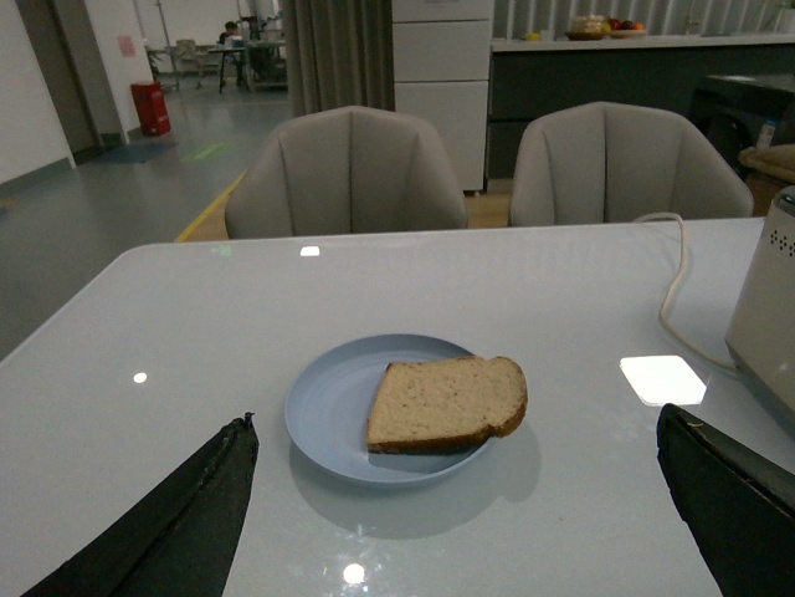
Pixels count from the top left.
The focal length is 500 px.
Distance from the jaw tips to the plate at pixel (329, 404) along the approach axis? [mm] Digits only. 284
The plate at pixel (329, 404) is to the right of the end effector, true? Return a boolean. false
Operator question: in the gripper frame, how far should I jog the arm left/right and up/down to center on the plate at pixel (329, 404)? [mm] left by 73 and down by 247
